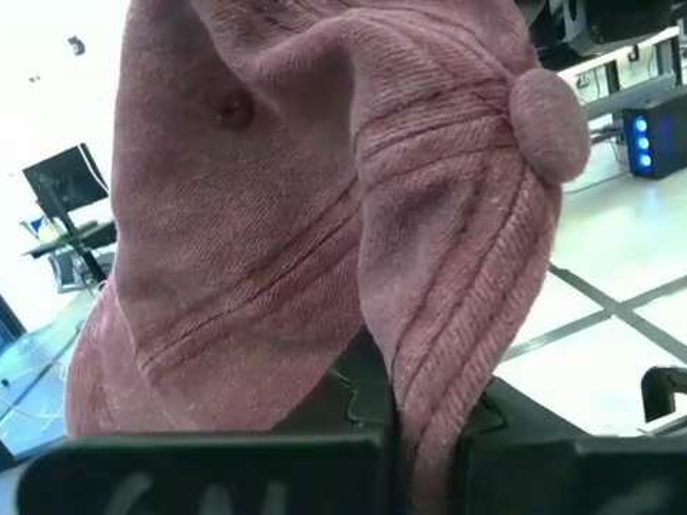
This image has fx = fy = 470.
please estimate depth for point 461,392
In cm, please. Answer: Point 461,392 sits about 6.7 cm away.
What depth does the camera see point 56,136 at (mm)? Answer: Roughly 4591 mm.
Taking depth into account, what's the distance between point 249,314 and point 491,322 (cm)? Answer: That's roughly 7.2 cm.
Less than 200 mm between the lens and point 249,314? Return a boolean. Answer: True
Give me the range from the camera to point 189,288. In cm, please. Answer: That's 12.7 cm.
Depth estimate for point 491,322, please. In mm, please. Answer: The depth is 73 mm.
